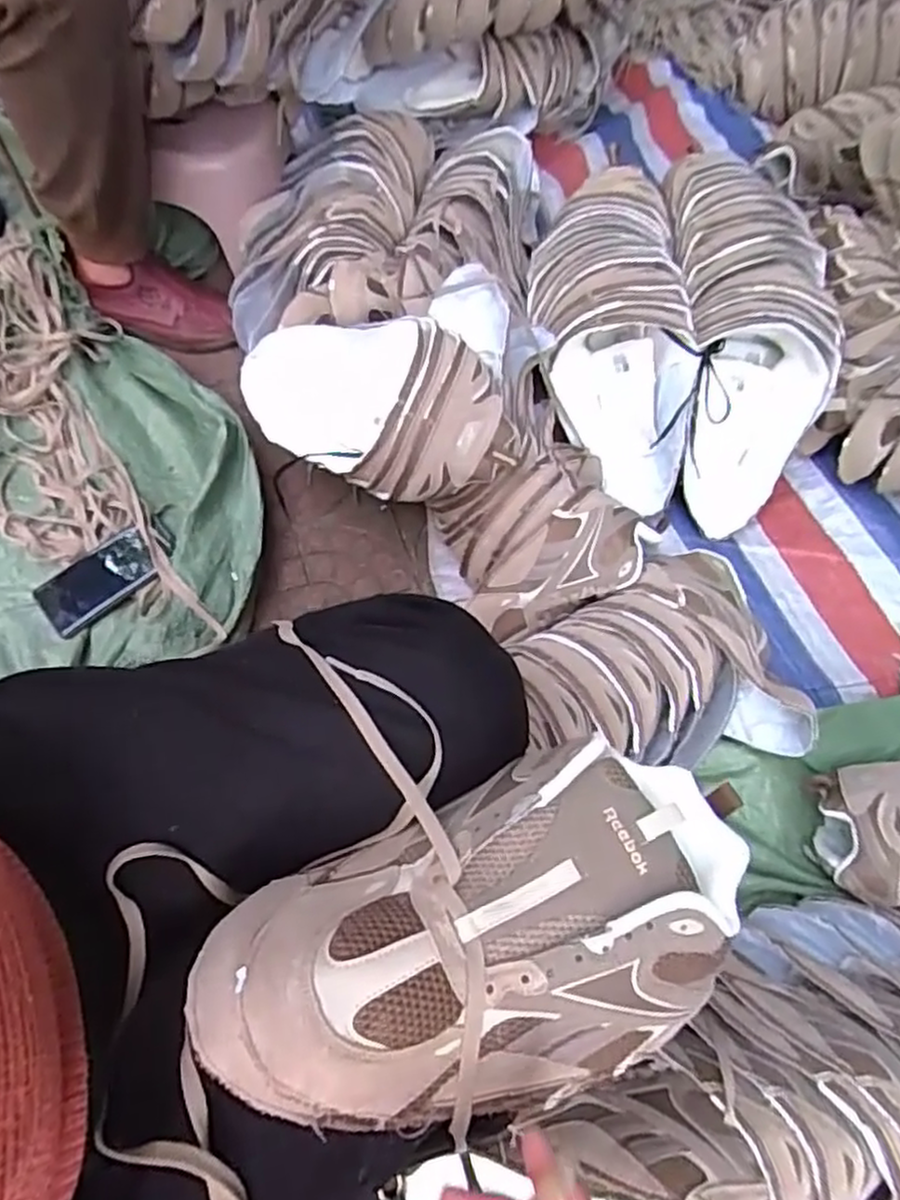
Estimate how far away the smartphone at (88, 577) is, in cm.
82.3
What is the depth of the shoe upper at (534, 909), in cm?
33.7
